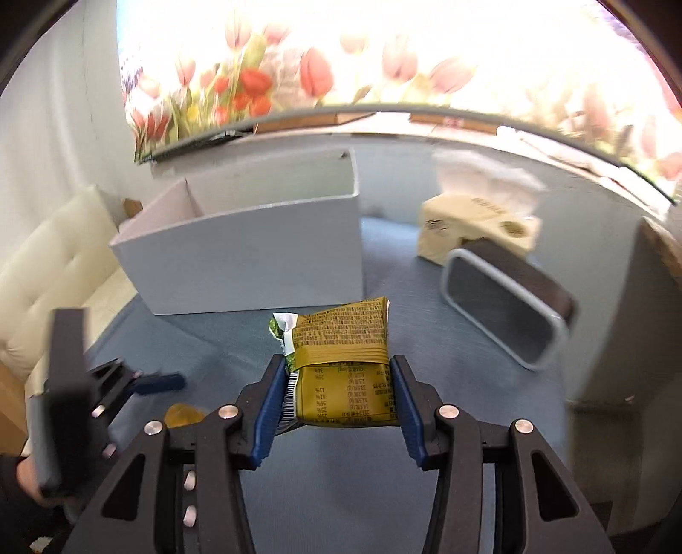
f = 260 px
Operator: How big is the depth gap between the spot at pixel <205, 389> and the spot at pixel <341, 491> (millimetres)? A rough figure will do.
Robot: Around 69 millimeters.
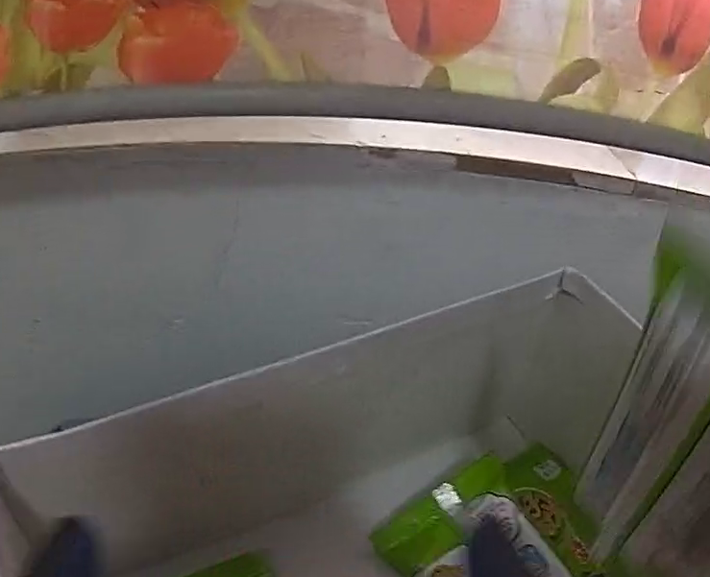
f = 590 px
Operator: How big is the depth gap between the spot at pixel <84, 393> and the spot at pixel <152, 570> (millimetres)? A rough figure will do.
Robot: Around 197 millimeters.
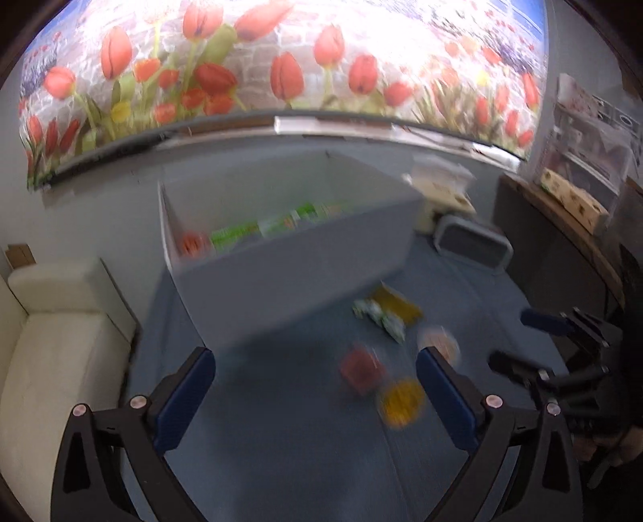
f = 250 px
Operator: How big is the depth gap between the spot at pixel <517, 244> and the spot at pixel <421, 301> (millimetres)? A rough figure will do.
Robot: Around 475 millimeters.
